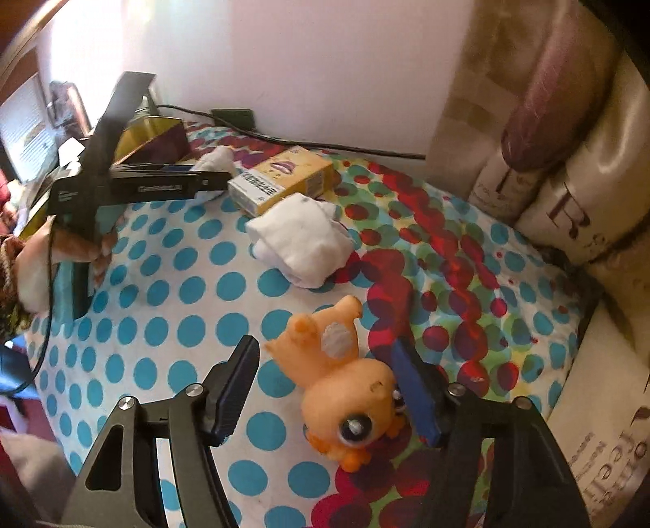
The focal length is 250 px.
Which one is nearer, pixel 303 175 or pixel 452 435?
pixel 452 435

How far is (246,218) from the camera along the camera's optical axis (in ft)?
0.696

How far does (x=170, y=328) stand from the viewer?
155mm

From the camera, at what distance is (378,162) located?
0.257 meters

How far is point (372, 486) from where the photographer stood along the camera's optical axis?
10.3cm

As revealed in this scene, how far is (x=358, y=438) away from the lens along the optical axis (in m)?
0.083

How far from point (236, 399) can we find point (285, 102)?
0.329 m

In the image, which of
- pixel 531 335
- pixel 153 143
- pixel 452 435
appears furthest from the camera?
pixel 153 143

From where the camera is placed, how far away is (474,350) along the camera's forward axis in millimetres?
146

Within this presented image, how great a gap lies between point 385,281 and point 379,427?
10.5 cm

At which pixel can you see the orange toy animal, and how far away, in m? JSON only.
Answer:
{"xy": [345, 386], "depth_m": 0.097}

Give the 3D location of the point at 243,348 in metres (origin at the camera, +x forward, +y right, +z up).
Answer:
(0.094, -0.033, -0.029)

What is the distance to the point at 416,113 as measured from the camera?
200 mm

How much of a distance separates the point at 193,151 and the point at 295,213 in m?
0.253

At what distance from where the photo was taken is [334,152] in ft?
0.875

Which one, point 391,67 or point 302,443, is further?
point 391,67

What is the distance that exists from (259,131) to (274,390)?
349 mm

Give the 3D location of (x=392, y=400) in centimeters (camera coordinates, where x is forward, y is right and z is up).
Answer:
(9.6, 2.9, -5.3)
